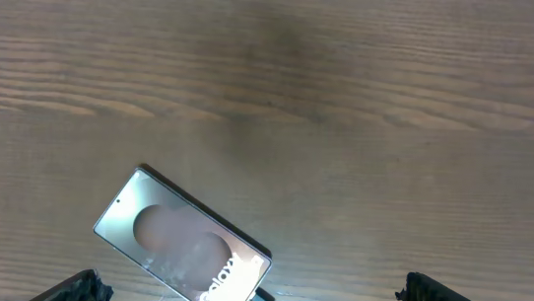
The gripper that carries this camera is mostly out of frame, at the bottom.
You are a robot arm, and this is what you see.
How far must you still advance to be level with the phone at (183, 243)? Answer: Looks like 0.179 m.
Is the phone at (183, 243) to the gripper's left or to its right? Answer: Should be left.
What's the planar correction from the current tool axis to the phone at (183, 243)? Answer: It's 0.075 m left and 0.120 m down in the gripper's frame.
